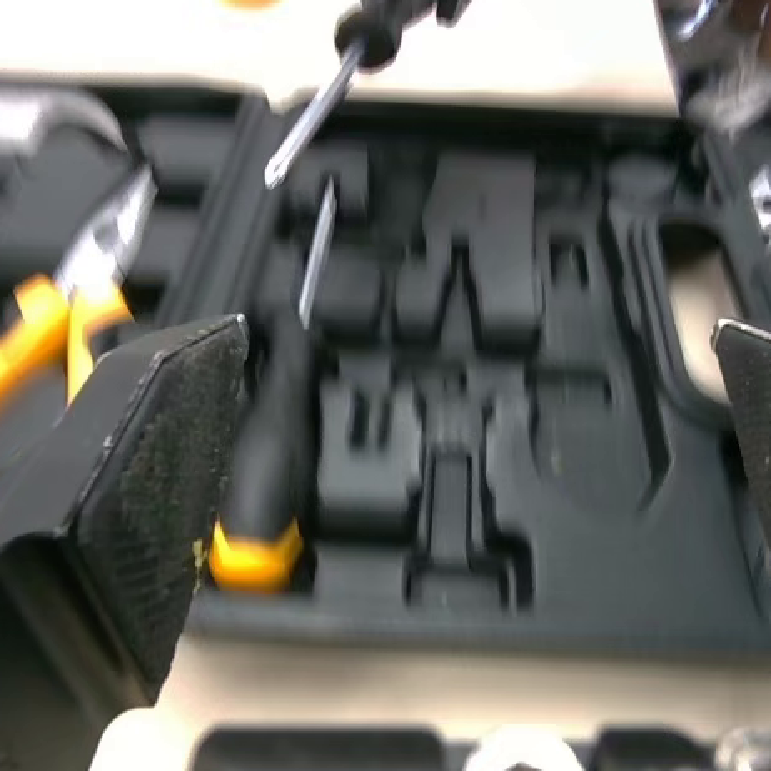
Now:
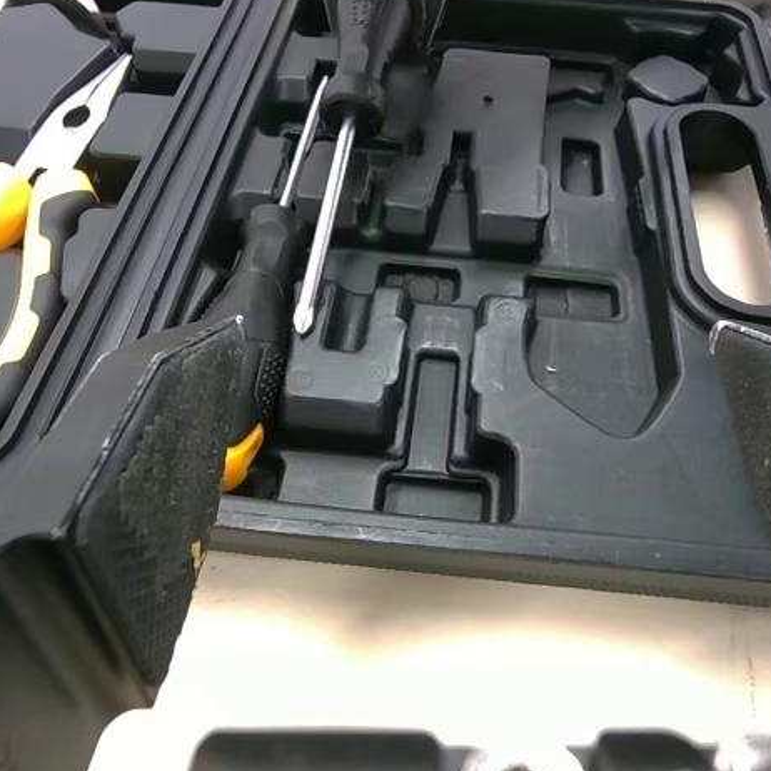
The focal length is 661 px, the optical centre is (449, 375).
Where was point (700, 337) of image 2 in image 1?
[684, 426]
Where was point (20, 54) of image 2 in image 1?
[52, 175]
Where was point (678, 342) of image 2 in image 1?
[666, 428]
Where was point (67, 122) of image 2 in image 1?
[98, 236]
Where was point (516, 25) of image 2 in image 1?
[502, 130]
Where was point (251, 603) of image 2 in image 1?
[287, 689]
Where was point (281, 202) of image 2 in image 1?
[300, 307]
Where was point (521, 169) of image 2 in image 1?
[515, 268]
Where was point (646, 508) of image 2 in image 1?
[649, 588]
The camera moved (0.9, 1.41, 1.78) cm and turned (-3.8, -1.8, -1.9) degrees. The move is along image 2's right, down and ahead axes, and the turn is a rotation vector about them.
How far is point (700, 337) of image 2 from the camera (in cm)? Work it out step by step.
In image 1: (684, 426)
Lens distortion: small
With the camera's turn undone = (684, 426) rotated by (3.8, 1.8, 1.9) degrees = (706, 391)
Parallax in y = 391 - 337 = 54 px
Pixels from centre = 391 - 375 = 16 px
Depth = (focal length * move down - pixels from centre * move ahead) / parallax = (661 * 1.41 - 16 * 1.78) / 54 = (932.01 - 28.48) / 54 = 903.53 / 54 = 16.7 cm
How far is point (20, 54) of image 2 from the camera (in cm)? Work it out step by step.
In image 1: (52, 175)
Lens distortion: small
With the camera's turn undone = (52, 175) rotated by (3.8, 1.8, 1.9) degrees = (79, 117)
Parallax in y = 117 - 54 = 63 px
Pixels from centre = 117 - 375 = -258 px
Depth = (focal length * move down - pixels from centre * move ahead) / parallax = (661 * 1.41 - (-258) * 1.78) / 63 = (932.01 - (-459.24)) / 63 = 1391.25 / 63 = 22.1 cm
